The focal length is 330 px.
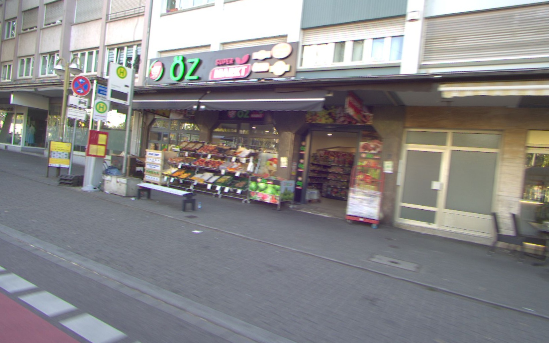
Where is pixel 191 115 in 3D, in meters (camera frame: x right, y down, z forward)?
(-3.29, -2.13, 13.00)

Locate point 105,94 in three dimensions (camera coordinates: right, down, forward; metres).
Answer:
(-5.26, -2.32, 10.23)

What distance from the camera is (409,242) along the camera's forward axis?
7277 millimetres

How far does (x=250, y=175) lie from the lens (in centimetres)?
1136

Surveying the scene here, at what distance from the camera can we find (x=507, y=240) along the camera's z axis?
6670mm

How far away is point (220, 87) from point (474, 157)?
692cm

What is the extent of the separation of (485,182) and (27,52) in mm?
24686

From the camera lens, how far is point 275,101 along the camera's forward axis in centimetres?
843

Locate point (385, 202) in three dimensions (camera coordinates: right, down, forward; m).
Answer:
(3.04, 0.81, 9.05)

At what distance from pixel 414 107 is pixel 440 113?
66cm

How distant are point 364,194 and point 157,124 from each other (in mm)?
9861

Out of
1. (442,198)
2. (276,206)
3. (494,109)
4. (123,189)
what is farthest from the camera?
(276,206)

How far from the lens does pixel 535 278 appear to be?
5649mm

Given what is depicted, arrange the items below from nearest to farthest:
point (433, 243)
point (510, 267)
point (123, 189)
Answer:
point (510, 267) < point (433, 243) < point (123, 189)

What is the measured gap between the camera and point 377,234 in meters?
7.82

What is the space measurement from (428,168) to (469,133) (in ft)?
4.16

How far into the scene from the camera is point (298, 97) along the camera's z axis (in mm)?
8153

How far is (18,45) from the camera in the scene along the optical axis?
2073 cm

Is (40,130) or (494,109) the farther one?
(40,130)

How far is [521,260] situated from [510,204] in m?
1.59

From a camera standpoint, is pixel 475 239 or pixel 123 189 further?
pixel 123 189

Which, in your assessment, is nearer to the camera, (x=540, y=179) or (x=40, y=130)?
(x=540, y=179)

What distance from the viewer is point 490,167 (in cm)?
815
